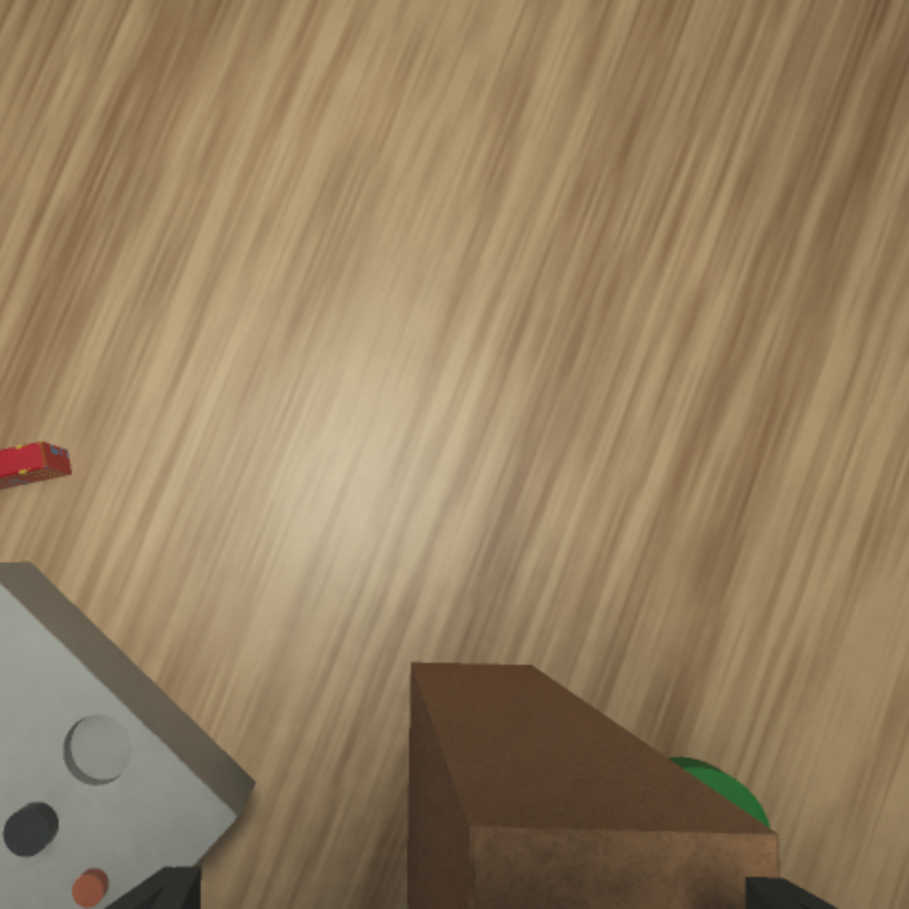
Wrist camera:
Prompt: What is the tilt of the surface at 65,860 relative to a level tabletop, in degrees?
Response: 0

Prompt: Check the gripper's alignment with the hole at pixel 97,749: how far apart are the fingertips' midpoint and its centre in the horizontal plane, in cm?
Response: 10.8

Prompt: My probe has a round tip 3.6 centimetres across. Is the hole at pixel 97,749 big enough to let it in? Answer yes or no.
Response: No

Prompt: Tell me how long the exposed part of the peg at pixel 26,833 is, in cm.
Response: 1.0

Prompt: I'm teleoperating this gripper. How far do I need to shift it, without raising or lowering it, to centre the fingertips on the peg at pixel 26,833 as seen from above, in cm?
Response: 13.4

